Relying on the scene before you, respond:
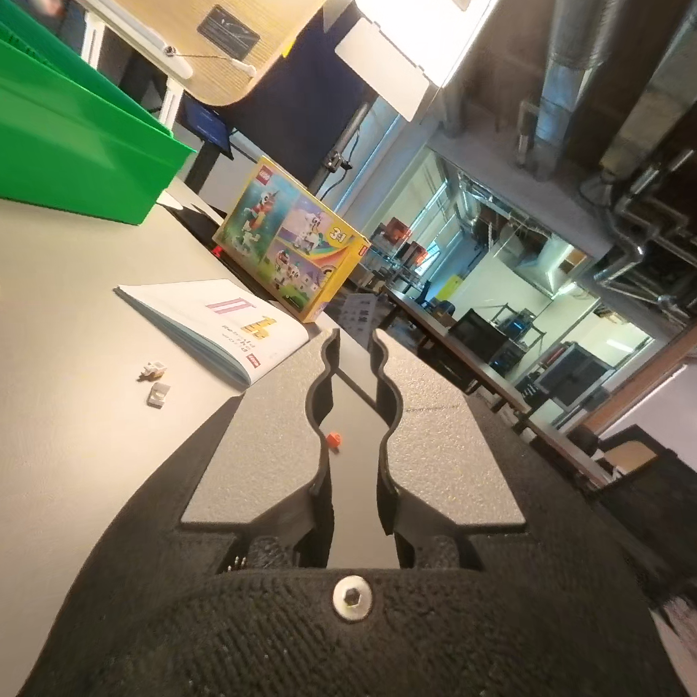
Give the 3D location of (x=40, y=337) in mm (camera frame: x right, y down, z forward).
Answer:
(-164, -5, 185)

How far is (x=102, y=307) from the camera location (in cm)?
23.8

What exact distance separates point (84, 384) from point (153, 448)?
0.05m

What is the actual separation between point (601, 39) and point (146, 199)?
327.4 centimetres

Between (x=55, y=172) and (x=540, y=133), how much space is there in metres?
4.44

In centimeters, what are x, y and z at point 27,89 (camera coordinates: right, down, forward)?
(-20.9, -16.8, 23.5)

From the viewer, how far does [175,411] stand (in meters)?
0.20

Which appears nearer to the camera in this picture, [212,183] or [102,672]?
[102,672]

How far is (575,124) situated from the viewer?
3.57m

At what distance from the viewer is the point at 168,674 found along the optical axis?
0.137ft

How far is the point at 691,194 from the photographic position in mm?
3368

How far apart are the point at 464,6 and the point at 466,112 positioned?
5.28 meters

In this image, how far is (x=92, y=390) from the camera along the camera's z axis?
17.8cm

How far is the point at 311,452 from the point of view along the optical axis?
7.8cm

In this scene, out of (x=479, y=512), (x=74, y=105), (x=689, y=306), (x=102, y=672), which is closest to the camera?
(x=102, y=672)

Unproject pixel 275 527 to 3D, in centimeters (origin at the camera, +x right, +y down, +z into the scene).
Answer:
(-1.4, 3.5, 6.5)

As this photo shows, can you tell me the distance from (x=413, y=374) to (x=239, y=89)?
0.46m

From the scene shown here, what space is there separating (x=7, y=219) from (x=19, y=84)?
8.6cm

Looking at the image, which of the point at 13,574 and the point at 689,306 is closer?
the point at 13,574

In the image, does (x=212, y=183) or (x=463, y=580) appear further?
(x=212, y=183)

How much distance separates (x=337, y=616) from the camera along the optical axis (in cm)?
4.7

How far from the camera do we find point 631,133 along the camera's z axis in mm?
2812

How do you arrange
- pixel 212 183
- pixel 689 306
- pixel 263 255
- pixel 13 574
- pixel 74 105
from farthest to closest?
pixel 689 306
pixel 212 183
pixel 263 255
pixel 74 105
pixel 13 574
